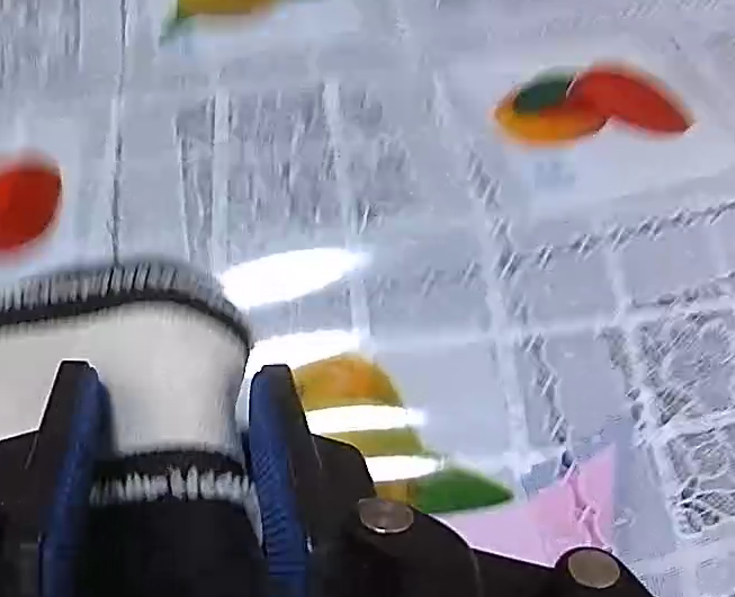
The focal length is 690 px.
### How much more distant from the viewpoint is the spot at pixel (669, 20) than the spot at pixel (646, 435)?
9.9 centimeters.

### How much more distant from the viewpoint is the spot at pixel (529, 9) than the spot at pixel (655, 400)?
9.7 centimeters.

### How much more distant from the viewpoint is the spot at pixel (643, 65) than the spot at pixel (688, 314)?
6.3 centimeters.

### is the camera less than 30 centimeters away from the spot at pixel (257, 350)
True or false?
True.

